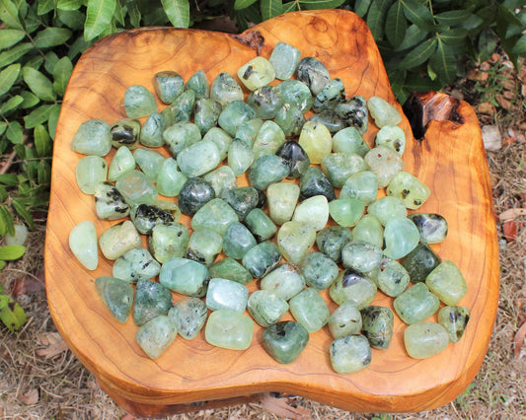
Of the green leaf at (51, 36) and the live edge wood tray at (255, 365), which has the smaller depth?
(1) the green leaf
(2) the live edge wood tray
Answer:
(2)
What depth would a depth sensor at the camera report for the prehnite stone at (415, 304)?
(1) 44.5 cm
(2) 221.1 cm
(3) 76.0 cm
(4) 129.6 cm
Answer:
(1)
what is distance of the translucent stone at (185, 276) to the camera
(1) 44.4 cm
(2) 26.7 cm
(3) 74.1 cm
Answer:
(1)
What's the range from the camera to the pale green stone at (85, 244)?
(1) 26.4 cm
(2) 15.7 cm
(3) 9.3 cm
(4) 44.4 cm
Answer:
(4)
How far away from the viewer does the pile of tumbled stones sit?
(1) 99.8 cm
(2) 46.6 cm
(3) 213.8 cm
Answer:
(2)
